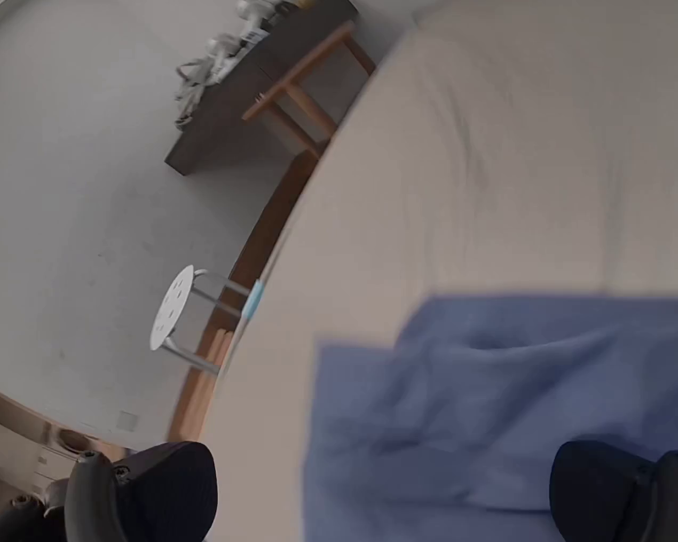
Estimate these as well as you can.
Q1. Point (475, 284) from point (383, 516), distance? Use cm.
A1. 17 cm

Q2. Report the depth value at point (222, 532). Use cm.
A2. 23 cm

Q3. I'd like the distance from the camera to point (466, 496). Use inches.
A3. 5 in

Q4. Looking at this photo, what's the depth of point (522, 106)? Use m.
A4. 0.24 m

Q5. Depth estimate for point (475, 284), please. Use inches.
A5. 8 in

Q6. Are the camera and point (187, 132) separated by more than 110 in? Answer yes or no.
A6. no

